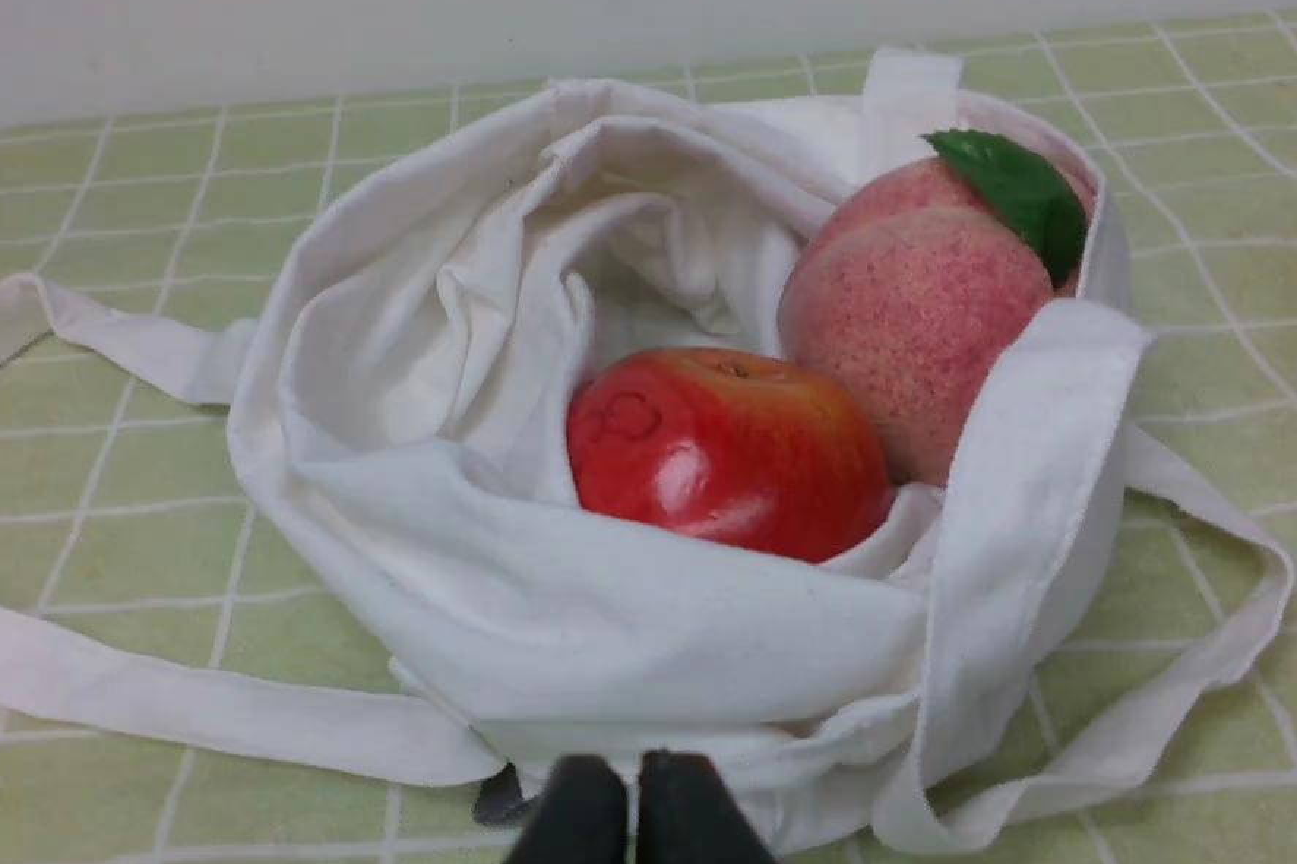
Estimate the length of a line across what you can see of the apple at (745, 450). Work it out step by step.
Real size ~ 6.9 cm
Opposite edges: (569, 410), (893, 485)
Size in the image = sqrt((893 - 569)**2 + (485 - 410)**2) = 333 px
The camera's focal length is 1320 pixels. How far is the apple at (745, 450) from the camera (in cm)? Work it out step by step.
Depth = focal length * real size / size in the image = 1320 * 6.9 / 333 = 27.4 cm
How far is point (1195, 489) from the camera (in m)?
0.33
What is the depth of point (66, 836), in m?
0.28
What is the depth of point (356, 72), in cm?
55.4
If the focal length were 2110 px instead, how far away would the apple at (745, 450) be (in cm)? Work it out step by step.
Depth = focal length * real size / size in the image = 2110 * 6.9 / 333 = 43.7 cm
